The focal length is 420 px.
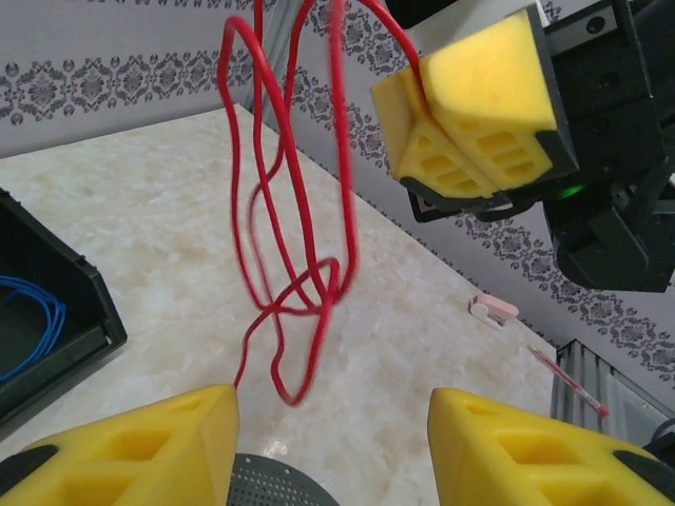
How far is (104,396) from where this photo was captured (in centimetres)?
34.0

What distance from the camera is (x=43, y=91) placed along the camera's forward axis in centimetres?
45.6

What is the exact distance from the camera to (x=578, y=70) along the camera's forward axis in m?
0.156

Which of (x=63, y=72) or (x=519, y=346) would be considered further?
(x=519, y=346)

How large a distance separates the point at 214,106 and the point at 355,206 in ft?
1.000

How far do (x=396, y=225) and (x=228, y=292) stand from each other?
0.413 meters

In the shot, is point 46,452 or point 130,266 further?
point 130,266

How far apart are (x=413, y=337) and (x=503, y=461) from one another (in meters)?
0.499

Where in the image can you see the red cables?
(280,211)

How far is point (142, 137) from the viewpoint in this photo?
1.928 feet

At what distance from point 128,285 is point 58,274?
83 mm

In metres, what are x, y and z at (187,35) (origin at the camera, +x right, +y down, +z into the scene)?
(-0.200, -0.309, 0.574)

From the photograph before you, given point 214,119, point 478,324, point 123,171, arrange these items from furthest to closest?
point 214,119, point 478,324, point 123,171

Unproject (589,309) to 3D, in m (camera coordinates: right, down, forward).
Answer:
(0.430, 0.088, 0.684)

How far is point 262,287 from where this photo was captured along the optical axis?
1.625 ft

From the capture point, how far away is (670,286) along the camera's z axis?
0.615 m

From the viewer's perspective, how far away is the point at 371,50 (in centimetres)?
67.4

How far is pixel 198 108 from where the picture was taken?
69.2cm
